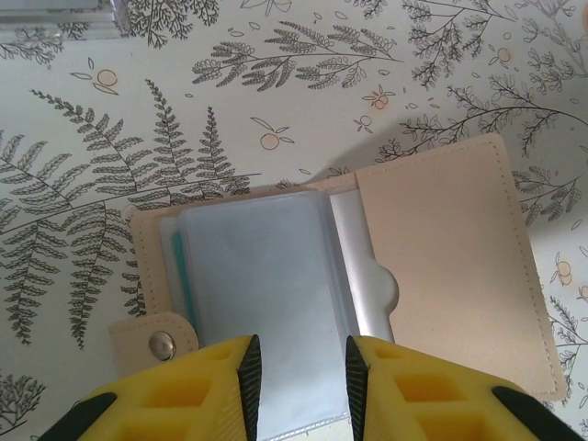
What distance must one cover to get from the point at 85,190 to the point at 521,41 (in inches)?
10.16

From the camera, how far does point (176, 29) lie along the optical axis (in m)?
0.161

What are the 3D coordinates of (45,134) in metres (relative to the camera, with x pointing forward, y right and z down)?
(0.141, -0.100, -0.034)

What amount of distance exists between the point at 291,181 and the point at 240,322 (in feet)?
0.219

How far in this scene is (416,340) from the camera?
14.9 centimetres

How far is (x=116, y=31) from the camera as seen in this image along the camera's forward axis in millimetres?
153

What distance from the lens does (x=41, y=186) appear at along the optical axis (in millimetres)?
138

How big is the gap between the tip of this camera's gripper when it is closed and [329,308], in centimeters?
6.4

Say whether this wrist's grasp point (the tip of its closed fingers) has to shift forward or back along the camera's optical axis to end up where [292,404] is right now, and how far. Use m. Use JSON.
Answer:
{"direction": "forward", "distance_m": 0.052}

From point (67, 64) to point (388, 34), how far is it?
15.6cm

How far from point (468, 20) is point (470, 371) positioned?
0.216m

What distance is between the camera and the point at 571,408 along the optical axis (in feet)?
0.643

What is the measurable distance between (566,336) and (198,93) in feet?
0.775

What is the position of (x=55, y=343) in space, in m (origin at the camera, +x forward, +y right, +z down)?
(0.133, -0.091, 0.046)

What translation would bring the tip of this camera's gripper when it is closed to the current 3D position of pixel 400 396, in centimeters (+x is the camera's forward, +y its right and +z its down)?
(-3.2, 1.6, -0.4)

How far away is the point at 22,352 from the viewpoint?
0.425 ft

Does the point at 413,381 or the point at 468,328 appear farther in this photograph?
the point at 468,328

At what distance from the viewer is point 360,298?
15.8cm

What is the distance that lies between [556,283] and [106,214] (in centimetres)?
23.8

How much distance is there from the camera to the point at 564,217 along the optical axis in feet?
0.697

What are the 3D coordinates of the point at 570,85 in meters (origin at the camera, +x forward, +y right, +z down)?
(0.228, 0.176, -0.087)

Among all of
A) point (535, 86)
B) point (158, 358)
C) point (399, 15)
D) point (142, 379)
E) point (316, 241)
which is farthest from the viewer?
point (535, 86)

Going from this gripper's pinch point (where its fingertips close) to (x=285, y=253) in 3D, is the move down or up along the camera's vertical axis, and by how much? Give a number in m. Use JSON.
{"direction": "up", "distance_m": 0.021}

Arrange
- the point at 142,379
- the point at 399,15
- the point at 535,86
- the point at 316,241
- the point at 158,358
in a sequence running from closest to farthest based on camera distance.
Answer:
the point at 142,379 < the point at 158,358 < the point at 316,241 < the point at 399,15 < the point at 535,86

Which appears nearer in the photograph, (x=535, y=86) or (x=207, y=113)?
(x=207, y=113)

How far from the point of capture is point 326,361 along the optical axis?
0.153m

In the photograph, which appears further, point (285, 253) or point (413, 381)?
point (285, 253)
